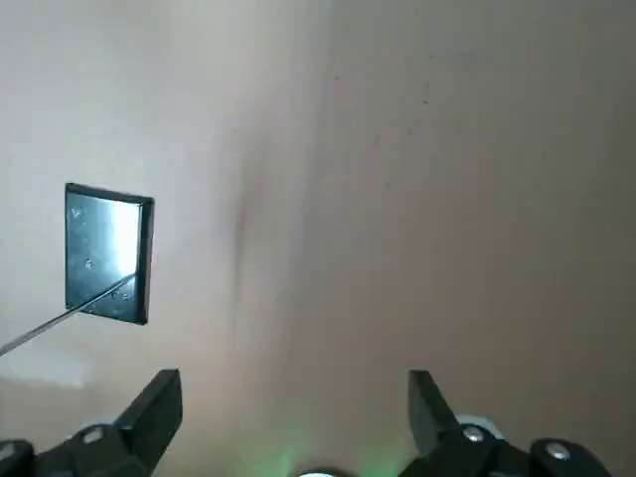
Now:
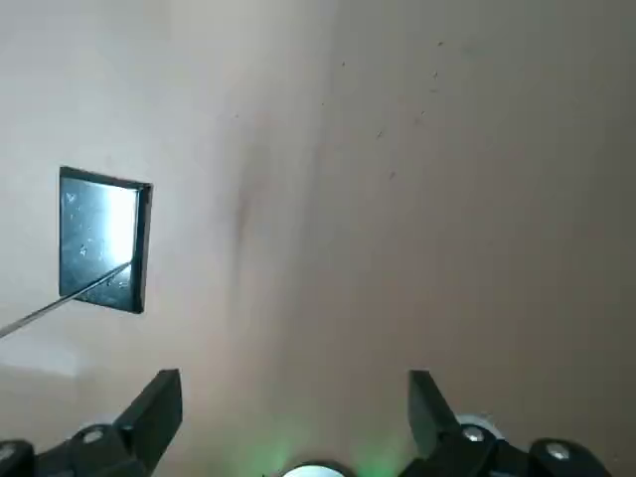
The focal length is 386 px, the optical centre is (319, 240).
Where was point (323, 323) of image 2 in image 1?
[323, 331]
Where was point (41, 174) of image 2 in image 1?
[47, 191]
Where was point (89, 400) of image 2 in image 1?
[96, 411]
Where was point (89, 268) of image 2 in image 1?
[95, 281]
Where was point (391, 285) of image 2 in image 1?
[389, 292]
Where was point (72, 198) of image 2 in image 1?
[77, 213]
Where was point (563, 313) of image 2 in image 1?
[561, 317]
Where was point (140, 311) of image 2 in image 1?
[144, 322]
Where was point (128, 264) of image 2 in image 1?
[132, 276]
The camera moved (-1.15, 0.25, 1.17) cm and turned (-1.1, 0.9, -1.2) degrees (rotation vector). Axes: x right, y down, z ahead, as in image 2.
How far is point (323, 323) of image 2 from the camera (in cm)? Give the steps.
Match in image 1: (323, 331)
Lens distortion: small
With the camera's turn undone = (323, 331) rotated by (1.1, -0.9, 1.2) degrees = (315, 323)
Disparity in x = 315 - 323 = -8 px, too small to triangulate
Estimated depth ≈ 59.0 cm
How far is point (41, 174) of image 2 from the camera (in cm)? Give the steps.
Match in image 1: (47, 191)
Lens distortion: small
With the camera's turn undone = (47, 191) rotated by (1.1, -0.9, 1.2) degrees = (38, 177)
Disparity in x = 38 - 41 = -3 px, too small to triangulate
Estimated depth ≈ 56.2 cm
